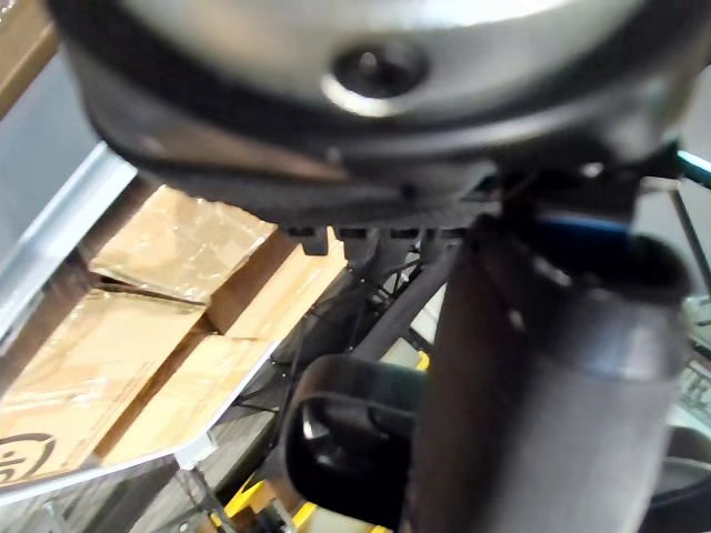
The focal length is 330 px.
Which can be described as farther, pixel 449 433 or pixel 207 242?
pixel 207 242

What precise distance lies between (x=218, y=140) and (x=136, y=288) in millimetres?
365

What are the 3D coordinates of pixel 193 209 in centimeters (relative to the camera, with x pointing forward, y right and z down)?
(32.4, -17.2, -7.3)

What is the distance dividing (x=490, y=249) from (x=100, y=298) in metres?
0.389

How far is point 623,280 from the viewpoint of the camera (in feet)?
0.146

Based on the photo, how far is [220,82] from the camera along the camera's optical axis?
47mm

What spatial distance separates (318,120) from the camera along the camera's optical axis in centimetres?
4.9

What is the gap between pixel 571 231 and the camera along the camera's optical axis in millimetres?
50

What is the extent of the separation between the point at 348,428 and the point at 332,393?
0.021 metres

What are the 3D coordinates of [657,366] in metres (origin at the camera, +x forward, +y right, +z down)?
(0.044, 0.038, 0.011)

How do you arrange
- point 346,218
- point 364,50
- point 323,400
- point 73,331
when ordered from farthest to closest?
1. point 73,331
2. point 323,400
3. point 346,218
4. point 364,50

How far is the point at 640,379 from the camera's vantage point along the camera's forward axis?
0.044 metres

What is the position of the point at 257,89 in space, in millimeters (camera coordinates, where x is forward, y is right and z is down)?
(47, -16, -28)

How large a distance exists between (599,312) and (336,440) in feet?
0.404

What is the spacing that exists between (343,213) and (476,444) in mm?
48

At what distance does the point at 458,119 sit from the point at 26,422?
510mm

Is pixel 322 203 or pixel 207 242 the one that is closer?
pixel 322 203

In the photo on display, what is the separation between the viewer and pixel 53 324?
305 millimetres

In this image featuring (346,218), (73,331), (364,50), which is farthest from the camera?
(73,331)

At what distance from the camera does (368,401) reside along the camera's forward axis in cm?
12.6

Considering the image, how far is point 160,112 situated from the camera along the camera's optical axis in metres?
0.048

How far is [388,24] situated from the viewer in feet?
0.136
